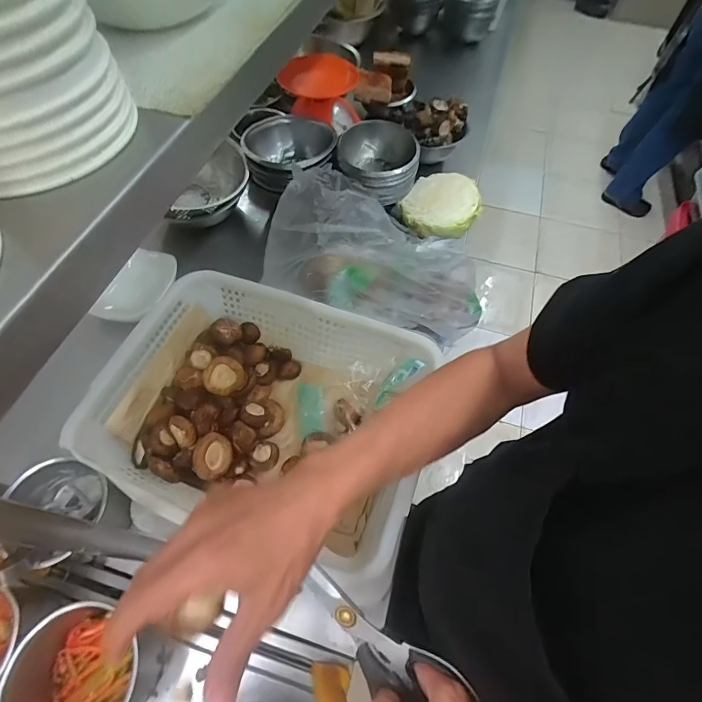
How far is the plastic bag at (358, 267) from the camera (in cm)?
62.7
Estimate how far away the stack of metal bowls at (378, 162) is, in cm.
75.1
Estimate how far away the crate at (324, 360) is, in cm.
51.8
